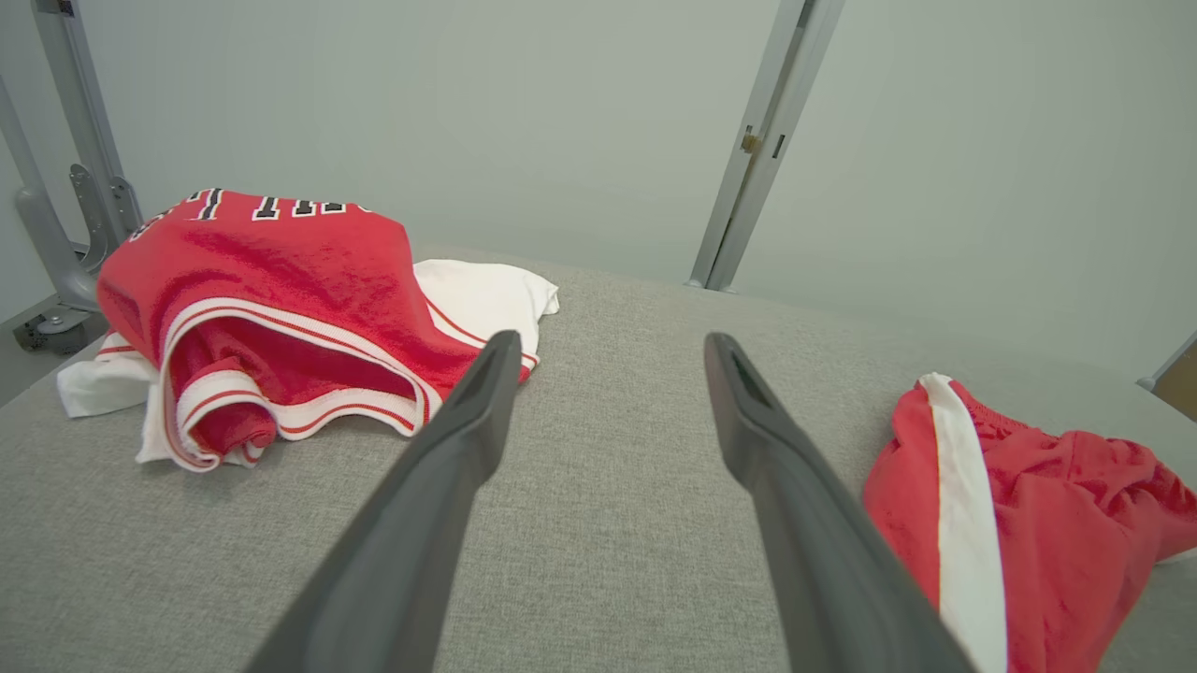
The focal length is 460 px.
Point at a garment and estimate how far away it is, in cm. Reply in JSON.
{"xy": [284, 323], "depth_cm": 23.3}
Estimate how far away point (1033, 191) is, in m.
0.705
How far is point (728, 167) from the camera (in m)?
0.698
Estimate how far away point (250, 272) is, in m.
0.238
